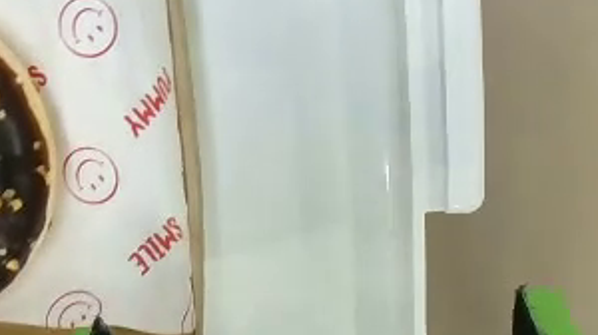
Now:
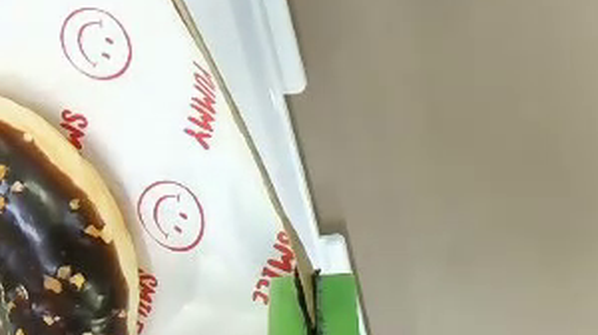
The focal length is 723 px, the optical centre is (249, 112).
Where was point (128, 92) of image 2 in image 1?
moved
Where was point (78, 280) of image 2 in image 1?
moved
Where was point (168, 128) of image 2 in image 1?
moved
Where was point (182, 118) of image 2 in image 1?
moved
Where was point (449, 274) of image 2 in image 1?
out of view
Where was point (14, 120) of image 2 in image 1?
moved
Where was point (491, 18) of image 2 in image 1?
out of view
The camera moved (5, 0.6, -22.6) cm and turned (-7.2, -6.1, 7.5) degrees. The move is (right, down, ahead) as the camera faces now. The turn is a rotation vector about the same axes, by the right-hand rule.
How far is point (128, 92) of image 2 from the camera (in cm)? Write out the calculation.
Match in image 1: it moved, so can't triangulate
Depth ≈ 15.5 cm
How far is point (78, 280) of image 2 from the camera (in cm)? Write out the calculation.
Match in image 1: it moved, so can't triangulate
Depth ≈ 15.4 cm
